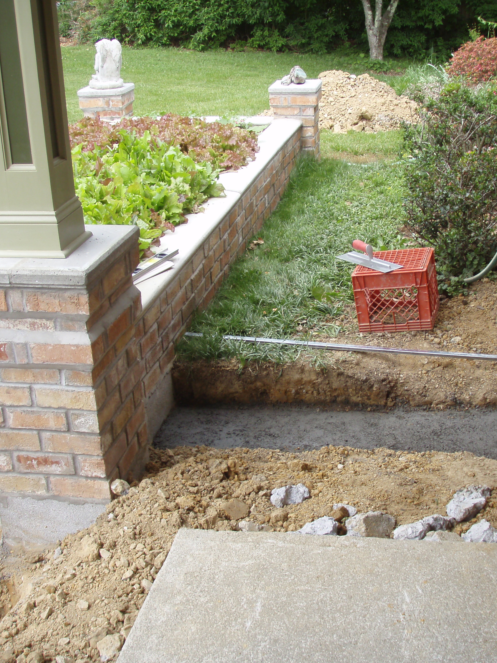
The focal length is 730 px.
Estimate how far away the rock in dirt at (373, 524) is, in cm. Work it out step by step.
Endpoints: (345, 522), (395, 525)
Physical size ≈ 17.6 cm
Size in pixels = √((395 - 345)² + (525 - 522)²) = 50 px
Distance from the camera = focal length × physical size / size in pixels = 730 × 17.6 / 50 = 257.0 cm
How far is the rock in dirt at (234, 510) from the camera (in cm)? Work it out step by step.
Endpoints: (219, 508), (249, 508)
Physical size ≈ 11.1 cm
Size in pixels = 249 - 219 = 30 px
Distance from the camera = focal length × physical size / size in pixels = 730 × 11.1 / 30 = 270.1 cm
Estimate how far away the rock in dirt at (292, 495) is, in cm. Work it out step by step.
Endpoints: (270, 499), (309, 490)
Physical size ≈ 15.4 cm
Size in pixels = √((309 - 270)² + (499 - 490)²) = 40 px
Distance from the camera = focal length × physical size / size in pixels = 730 × 15.4 / 40 = 281.1 cm
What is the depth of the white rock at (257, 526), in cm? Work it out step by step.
Endpoints: (238, 526), (272, 526)
Physical size ≈ 12.2 cm
Size in pixels = 272 - 238 = 34 px
Distance from the camera = focal length × physical size / size in pixels = 730 × 12.2 / 34 = 261.9 cm
